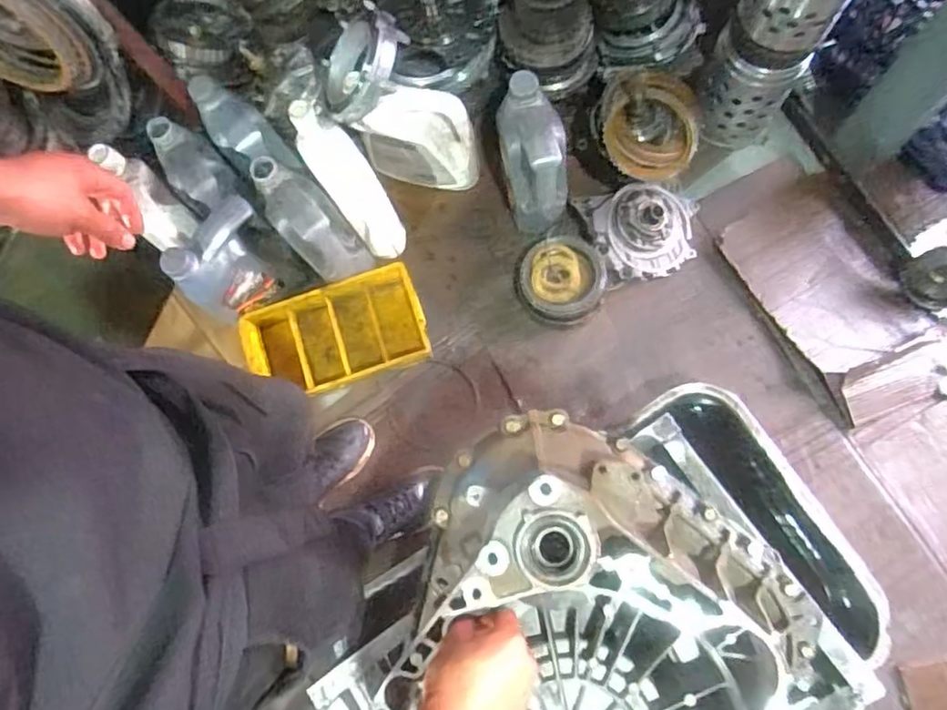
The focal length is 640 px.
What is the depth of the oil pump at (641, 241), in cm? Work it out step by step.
Edge pixels: (588, 236), (694, 206)
Real size ≈ 23.2 cm
Apparent size = √((694 − 588)² + (236 − 206)²) = 110 px
Distance = focal length × real size ÷ apparent size = 640 × 23.2 ÷ 110 = 135.0 cm
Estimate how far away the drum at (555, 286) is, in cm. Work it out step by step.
Edge pixels: (515, 280), (607, 280)
Real size ≈ 19.2 cm
Apparent size = 607 − 515 = 92 px
Distance = focal length × real size ÷ apparent size = 640 × 19.2 ÷ 92 = 133.6 cm
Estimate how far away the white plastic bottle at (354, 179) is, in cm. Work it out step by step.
Edge pixels: (291, 102), (402, 252)
Real size ≈ 36.3 cm
Apparent size = √((402 − 291)² + (252 − 102)²) = 187 px
Distance = focal length × real size ÷ apparent size = 640 × 36.3 ÷ 187 = 124.2 cm
